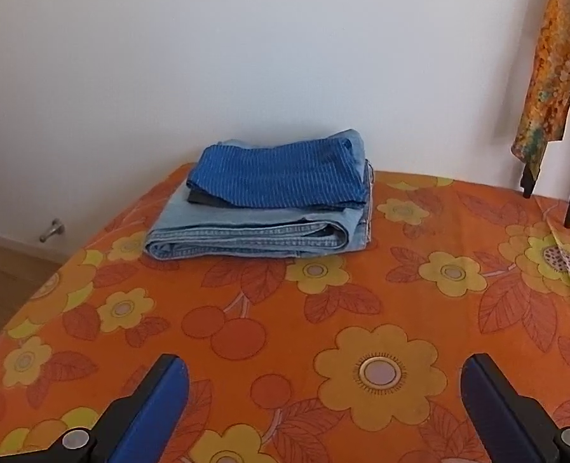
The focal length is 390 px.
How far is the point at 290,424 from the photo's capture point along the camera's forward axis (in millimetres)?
257

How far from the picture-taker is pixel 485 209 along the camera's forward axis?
495 millimetres

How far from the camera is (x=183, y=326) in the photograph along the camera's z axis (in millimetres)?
352

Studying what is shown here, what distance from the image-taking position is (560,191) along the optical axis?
0.52m

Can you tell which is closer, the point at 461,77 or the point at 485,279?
the point at 485,279

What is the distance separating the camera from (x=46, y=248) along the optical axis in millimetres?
1040

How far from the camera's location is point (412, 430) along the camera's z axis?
24.1cm

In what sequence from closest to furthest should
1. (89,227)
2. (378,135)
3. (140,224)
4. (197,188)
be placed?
(197,188), (140,224), (378,135), (89,227)

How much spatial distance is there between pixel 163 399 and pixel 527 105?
54.9cm

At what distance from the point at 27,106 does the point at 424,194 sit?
90.2 cm

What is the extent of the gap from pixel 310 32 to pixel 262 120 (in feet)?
0.54

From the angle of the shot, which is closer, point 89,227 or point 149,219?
point 149,219

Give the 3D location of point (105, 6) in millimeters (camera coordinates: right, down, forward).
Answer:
(-344, -419, 585)

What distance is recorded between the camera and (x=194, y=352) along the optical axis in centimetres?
32.4

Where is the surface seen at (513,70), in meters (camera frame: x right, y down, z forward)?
(0.318, -0.236, 0.456)

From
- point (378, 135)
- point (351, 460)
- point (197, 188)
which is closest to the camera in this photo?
point (351, 460)

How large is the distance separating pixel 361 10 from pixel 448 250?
0.35m

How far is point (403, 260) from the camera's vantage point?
41.0 centimetres

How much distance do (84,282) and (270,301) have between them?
0.23m

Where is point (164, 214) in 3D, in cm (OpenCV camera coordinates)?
(-14.5, -2.1, 45.6)

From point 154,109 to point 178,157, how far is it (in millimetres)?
104

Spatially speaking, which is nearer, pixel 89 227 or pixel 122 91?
pixel 122 91

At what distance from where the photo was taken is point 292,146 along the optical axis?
20.68 inches
